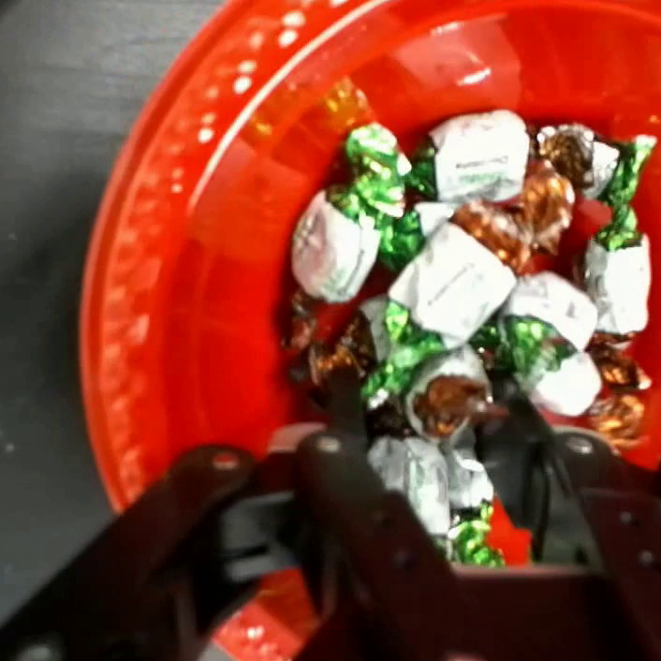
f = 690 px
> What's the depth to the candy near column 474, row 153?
Approximately 15 cm.
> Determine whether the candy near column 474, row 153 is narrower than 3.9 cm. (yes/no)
yes
